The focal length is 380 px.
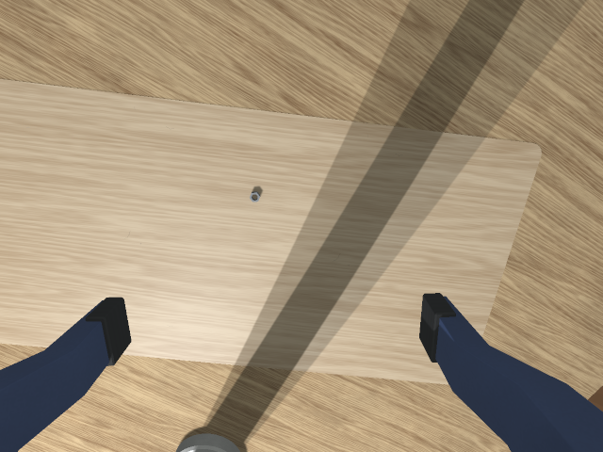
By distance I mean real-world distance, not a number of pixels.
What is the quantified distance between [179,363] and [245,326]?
0.321 feet

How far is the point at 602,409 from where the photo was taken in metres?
1.696

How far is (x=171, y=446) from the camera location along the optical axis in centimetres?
50.7

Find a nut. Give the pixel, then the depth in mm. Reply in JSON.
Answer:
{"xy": [254, 200], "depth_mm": 389}

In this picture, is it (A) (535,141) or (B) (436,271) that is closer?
(A) (535,141)

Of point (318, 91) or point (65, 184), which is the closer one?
point (318, 91)

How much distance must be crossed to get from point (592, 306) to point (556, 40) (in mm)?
295

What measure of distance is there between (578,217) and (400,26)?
0.271 m

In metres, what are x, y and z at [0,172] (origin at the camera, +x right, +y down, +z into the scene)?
(-0.303, -0.054, 0.383)

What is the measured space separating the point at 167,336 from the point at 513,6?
19.16 inches

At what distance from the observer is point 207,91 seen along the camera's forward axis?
35.8 centimetres

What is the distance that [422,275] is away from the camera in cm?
42.2

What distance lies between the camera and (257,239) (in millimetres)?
408

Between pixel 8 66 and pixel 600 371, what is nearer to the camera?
pixel 8 66

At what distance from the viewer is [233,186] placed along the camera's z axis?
15.28 inches

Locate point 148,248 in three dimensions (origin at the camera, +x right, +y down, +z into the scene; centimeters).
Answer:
(-16.5, 2.4, 41.1)

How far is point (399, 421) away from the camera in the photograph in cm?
49.3

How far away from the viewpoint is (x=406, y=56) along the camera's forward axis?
348mm
